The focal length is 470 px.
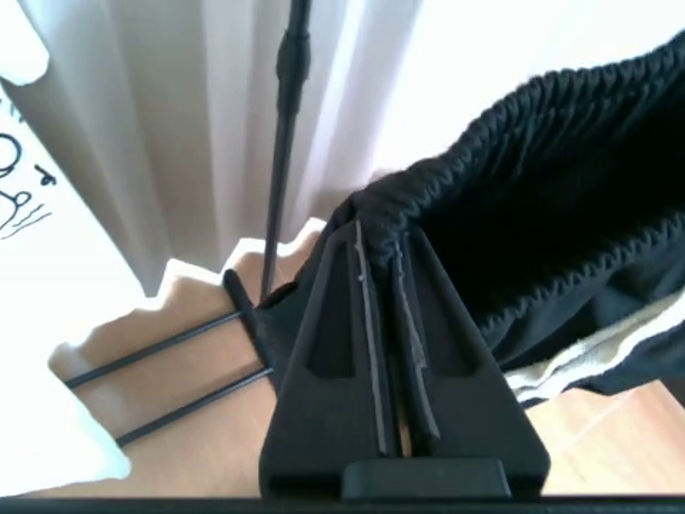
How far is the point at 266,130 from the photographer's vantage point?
85.9cm

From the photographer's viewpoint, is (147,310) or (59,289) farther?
(147,310)

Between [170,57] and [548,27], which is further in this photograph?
[548,27]

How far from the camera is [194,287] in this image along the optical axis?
3.969 feet

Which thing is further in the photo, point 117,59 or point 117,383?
point 117,383

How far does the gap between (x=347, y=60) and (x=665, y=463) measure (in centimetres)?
124.4

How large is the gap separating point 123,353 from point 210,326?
206mm

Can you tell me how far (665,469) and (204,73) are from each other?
1.388 meters

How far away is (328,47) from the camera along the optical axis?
76.0cm

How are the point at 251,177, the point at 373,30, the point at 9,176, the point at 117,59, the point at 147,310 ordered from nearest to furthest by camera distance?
the point at 9,176 < the point at 117,59 < the point at 373,30 < the point at 251,177 < the point at 147,310

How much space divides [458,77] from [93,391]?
1043 mm

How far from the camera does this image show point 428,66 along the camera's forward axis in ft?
2.876

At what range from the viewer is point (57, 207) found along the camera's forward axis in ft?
1.771

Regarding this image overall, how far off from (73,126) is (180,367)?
2.114 feet

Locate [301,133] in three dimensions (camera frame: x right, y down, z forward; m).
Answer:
(-0.079, -0.242, 0.908)

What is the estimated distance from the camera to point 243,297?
1.193 meters

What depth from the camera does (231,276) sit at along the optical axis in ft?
4.007

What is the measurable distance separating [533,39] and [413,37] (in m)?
0.344

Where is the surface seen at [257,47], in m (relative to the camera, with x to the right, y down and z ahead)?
(-0.130, -0.321, 0.708)

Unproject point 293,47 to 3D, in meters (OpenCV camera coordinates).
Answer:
(-0.049, -0.209, 0.460)

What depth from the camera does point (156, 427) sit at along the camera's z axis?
100.7 cm

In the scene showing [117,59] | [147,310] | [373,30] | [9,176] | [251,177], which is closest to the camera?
[9,176]

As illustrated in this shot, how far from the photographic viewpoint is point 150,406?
103.3cm
